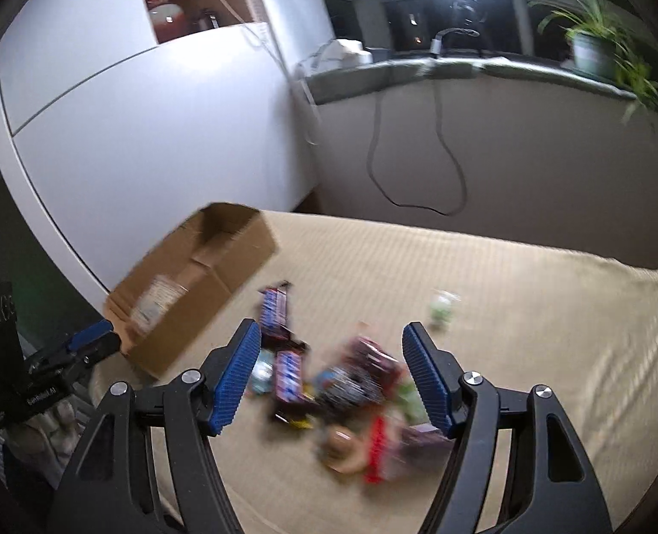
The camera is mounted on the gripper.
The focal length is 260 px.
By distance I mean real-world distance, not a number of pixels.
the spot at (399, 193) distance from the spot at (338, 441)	0.57 m
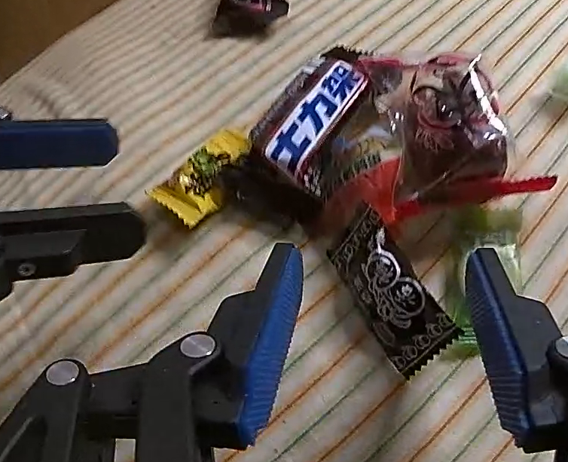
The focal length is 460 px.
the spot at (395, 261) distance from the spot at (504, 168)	0.05 m
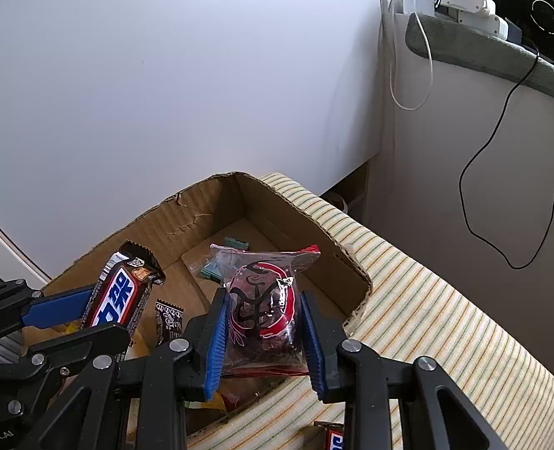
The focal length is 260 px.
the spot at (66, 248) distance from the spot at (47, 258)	0.03 m
